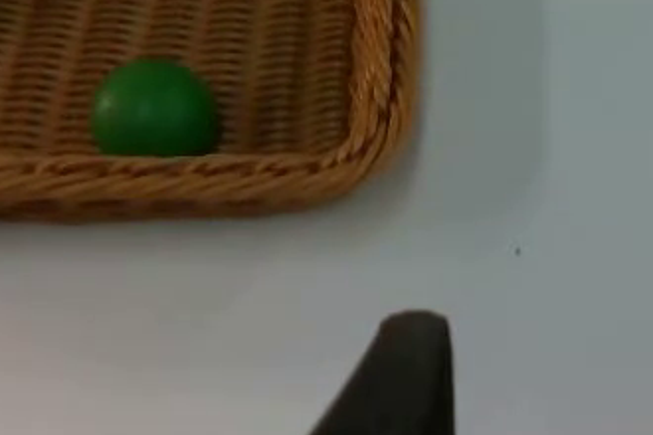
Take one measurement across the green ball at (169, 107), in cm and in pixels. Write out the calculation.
Actual size ≈ 4.1 cm
Endpoints: (93, 107), (214, 107)
Size in the image = 214 - 93 = 121 px
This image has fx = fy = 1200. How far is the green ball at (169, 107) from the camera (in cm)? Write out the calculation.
Depth = focal length × actual size / size in the image = 1200 × 4.1 / 121 = 40.7 cm
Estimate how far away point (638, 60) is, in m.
0.502
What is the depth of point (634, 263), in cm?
44.0
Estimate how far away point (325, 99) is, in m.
0.475
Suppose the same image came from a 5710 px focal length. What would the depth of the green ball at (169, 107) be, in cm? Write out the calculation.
Depth = focal length × actual size / size in the image = 5710 × 4.1 / 121 = 193.5 cm
